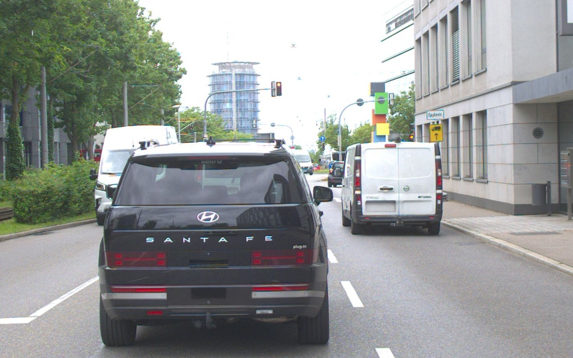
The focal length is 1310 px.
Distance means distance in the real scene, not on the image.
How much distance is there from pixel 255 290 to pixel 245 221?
0.51 m

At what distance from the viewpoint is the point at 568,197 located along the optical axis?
1282 inches

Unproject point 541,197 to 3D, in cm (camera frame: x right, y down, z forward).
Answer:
(635, 47, 3261)

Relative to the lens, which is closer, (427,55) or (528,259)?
(528,259)

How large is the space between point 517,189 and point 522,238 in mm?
9285

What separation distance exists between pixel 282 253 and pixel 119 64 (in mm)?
63533

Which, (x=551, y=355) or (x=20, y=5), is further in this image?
(x=20, y=5)

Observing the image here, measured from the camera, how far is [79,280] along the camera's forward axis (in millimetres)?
18283

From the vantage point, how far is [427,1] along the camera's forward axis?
2158 inches

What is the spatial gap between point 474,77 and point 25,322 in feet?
98.1

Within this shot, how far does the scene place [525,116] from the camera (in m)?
32.6

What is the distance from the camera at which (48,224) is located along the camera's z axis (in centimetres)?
3332

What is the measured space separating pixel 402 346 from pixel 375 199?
15389mm

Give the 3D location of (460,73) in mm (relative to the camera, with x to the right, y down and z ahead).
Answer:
(5845, -3524, 44161)

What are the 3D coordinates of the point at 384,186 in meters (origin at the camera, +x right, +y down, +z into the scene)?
(1.98, 0.16, 26.39)

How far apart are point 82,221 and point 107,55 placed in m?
27.3

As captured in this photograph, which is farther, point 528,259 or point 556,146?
point 556,146

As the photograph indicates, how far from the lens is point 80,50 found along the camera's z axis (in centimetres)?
6500

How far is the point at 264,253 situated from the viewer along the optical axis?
9.61 meters

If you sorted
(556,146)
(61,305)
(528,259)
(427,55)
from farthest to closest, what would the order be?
1. (427,55)
2. (556,146)
3. (528,259)
4. (61,305)

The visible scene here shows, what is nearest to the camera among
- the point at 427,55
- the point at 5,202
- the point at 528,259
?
the point at 528,259

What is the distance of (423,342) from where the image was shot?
11.2 m

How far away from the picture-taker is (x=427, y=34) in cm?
5433
